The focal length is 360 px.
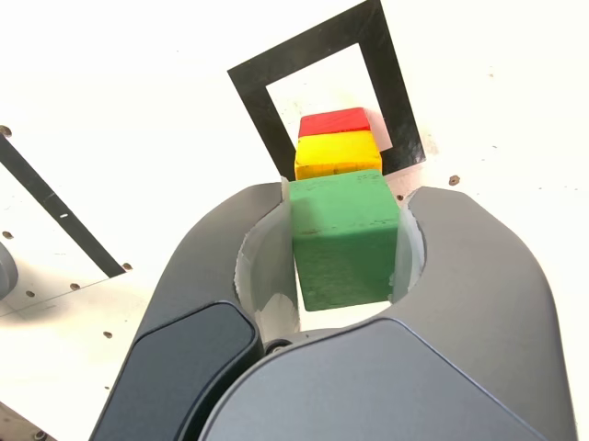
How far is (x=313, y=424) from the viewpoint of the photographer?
0.164 ft

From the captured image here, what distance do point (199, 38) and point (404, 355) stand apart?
215mm

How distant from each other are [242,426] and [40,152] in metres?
0.285

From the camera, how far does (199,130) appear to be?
0.797ft

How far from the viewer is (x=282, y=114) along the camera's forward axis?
23.3 cm

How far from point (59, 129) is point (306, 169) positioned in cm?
19.2

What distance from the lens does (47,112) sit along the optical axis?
0.801ft

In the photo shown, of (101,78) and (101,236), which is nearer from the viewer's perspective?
(101,78)

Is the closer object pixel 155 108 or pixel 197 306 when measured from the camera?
pixel 197 306

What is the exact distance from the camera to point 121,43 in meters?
0.217

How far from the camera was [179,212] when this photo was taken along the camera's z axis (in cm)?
28.1

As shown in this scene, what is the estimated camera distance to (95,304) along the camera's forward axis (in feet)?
1.132

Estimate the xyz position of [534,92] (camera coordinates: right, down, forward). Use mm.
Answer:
(147, -78, 216)

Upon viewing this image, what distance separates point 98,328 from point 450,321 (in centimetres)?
38.9

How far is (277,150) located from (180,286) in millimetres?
179

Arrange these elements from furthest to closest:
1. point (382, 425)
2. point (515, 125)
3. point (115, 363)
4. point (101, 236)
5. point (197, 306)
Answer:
point (115, 363)
point (101, 236)
point (515, 125)
point (197, 306)
point (382, 425)

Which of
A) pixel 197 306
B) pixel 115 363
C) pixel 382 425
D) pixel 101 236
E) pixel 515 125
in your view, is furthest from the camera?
pixel 115 363

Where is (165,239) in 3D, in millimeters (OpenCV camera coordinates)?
(-105, 15, 296)

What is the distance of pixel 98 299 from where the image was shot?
0.341 metres

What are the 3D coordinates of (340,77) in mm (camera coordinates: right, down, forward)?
(30, -88, 218)

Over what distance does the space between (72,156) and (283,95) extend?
6.41 inches

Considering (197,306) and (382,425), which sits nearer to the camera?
(382,425)

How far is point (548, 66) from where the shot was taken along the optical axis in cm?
20.8
